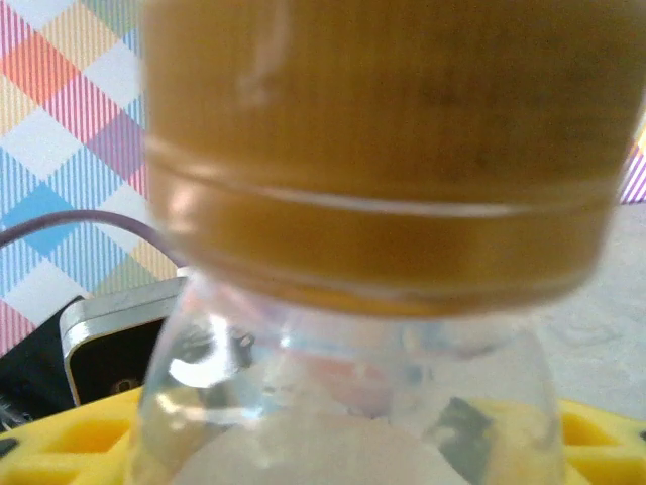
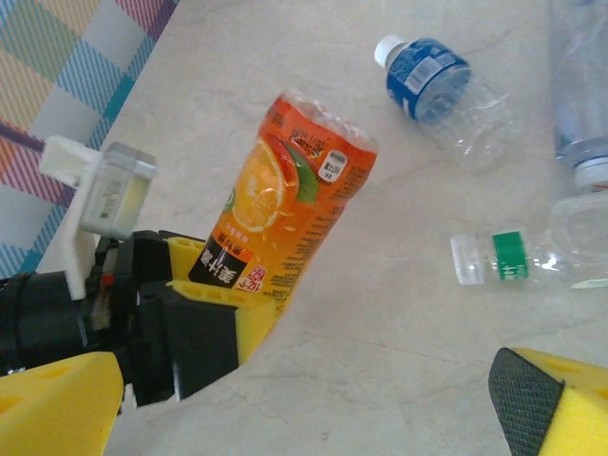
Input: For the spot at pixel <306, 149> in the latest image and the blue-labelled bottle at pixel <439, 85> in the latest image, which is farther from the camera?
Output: Looks like the blue-labelled bottle at pixel <439, 85> in the latest image.
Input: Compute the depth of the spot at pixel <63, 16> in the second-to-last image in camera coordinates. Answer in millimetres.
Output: I'd say 473 mm.
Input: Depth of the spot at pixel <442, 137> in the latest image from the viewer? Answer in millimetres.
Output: Roughly 360 mm.
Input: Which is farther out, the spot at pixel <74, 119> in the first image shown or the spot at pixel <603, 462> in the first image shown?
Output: the spot at pixel <74, 119> in the first image shown
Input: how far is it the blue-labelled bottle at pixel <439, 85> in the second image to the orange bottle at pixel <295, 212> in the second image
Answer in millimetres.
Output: 210 mm
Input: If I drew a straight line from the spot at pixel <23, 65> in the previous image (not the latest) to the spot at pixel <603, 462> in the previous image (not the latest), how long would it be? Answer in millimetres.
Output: approx 612 mm
